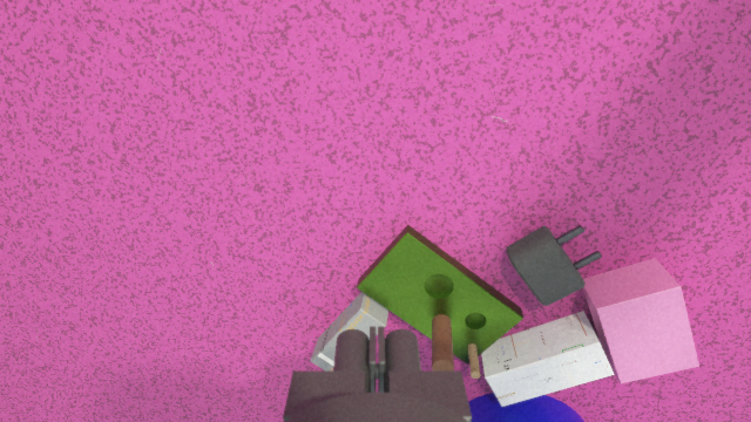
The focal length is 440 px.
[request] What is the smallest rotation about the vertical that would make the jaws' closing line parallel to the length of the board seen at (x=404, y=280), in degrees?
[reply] 37
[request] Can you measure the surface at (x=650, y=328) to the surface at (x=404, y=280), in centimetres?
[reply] 13.4
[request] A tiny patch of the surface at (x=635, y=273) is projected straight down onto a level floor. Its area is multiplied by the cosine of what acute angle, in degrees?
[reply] 90
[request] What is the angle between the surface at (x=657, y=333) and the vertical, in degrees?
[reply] 90
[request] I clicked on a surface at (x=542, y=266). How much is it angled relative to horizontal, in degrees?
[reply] 1
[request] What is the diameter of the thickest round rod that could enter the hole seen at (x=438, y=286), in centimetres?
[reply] 1.7
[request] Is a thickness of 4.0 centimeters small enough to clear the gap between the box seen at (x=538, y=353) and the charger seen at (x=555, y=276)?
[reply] No
